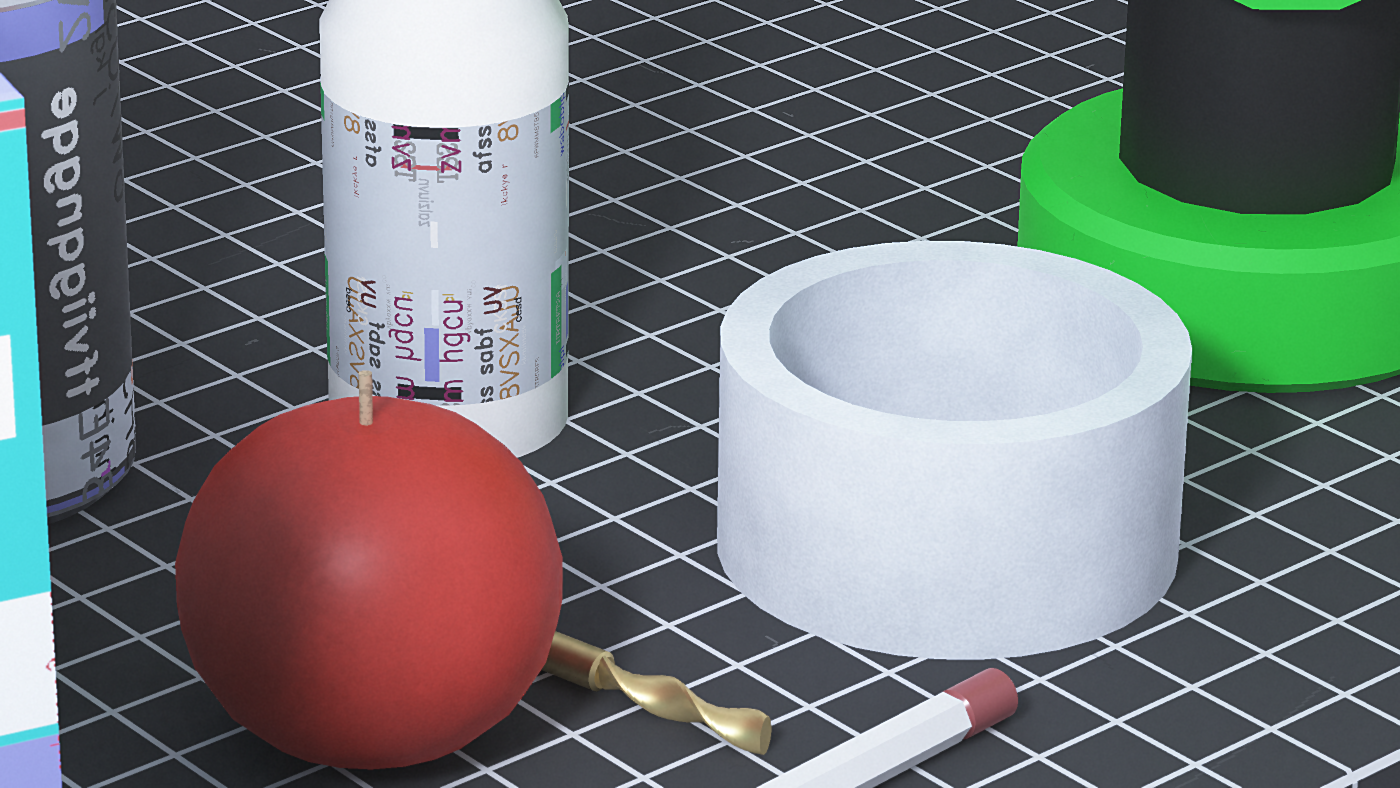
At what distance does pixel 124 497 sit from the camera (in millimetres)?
986

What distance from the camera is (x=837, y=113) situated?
117.8cm

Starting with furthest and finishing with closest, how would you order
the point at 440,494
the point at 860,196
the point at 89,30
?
the point at 860,196, the point at 89,30, the point at 440,494

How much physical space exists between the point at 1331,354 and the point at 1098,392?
78 mm

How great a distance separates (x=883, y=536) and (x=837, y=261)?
0.279 feet

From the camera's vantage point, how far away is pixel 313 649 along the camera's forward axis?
0.849 m

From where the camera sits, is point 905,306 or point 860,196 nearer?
point 905,306

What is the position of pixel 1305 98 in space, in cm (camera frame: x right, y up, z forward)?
(13.3, 6.5, 102.7)

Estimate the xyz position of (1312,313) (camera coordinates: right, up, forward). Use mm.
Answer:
(135, 18, 1025)

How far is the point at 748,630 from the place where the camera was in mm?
937

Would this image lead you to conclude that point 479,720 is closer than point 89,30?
Yes

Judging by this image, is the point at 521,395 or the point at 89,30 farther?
the point at 521,395

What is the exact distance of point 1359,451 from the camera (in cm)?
101.2

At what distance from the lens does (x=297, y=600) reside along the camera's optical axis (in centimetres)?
84.9

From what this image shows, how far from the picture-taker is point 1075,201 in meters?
1.045

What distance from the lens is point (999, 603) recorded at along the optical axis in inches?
36.34

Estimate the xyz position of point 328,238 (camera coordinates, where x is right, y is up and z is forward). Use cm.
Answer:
(-7.9, 3.3, 99.5)

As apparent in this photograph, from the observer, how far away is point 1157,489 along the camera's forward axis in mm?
935

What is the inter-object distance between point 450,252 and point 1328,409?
0.660ft

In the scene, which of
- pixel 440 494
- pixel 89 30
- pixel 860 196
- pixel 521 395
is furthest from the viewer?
pixel 860 196

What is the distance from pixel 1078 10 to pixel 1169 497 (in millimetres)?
326

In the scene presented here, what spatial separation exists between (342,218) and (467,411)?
49 millimetres
